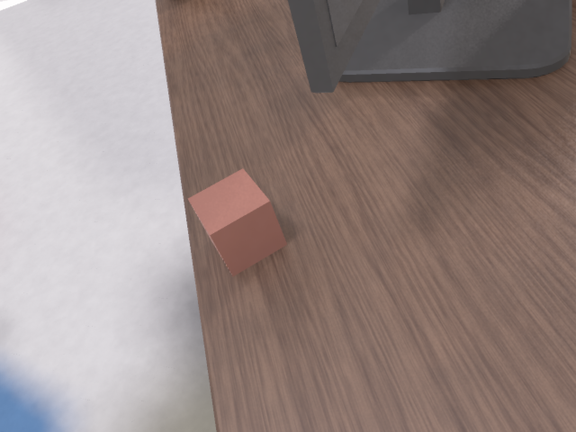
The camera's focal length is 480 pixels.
Between the cube at (238, 220) and pixel (573, 334), the lens is nearest to pixel (573, 334).
The camera sees pixel (480, 22) at a depth of 355 mm.
From the camera's viewpoint, the farther of pixel (275, 202) and pixel (328, 310) is pixel (275, 202).
In camera coordinates, pixel (454, 319) has a depth of 211 mm.
Between pixel (226, 235) and pixel (292, 0), the more distant from the lens is pixel (226, 235).
The cube at (238, 220) and pixel (480, 22) are 248 mm apart.
